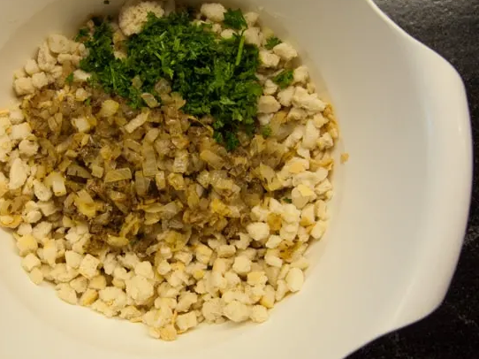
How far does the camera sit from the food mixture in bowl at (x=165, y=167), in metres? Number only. 0.416
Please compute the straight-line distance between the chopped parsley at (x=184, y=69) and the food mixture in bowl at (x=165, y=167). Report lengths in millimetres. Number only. 48
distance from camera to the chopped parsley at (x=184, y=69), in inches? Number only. 16.3
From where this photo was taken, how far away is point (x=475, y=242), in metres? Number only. 0.450
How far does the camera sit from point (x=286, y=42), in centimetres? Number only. 42.6
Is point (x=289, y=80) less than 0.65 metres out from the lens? yes
